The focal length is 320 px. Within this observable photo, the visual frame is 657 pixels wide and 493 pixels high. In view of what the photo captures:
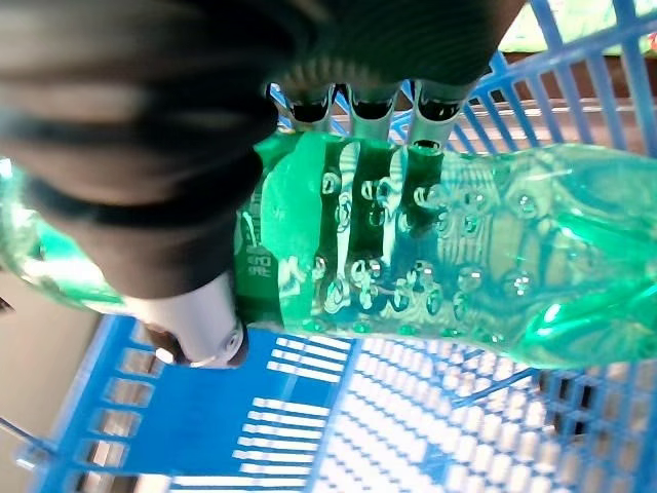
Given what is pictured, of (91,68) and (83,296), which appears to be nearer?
(91,68)

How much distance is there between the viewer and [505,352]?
0.331ft

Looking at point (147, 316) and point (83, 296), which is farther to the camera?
point (83, 296)

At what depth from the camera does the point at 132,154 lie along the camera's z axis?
46 millimetres

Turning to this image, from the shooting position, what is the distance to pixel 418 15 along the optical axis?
0.059 m

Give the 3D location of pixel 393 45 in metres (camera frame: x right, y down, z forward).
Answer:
(0.016, -0.044, 0.066)

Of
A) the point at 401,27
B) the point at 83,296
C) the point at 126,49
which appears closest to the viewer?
the point at 126,49

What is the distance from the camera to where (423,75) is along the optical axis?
0.081 meters

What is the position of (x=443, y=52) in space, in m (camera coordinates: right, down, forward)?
(0.029, -0.046, 0.072)

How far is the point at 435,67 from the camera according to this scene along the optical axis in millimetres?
77

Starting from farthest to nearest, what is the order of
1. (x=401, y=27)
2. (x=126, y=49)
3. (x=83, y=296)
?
(x=83, y=296)
(x=401, y=27)
(x=126, y=49)

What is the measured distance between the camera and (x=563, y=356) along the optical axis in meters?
0.097

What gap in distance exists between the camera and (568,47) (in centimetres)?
13.6

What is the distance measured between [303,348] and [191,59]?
303mm

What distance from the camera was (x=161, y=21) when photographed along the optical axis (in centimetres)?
3.6

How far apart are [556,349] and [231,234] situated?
98 millimetres

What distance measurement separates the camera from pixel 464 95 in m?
0.104

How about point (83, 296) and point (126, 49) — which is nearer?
point (126, 49)

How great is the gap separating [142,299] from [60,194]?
0.088 ft

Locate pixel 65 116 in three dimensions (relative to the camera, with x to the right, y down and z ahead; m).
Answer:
(-0.032, -0.019, 0.042)

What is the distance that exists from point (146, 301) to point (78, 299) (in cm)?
6.6

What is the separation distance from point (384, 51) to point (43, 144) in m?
0.063

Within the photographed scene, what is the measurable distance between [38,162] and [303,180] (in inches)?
2.38
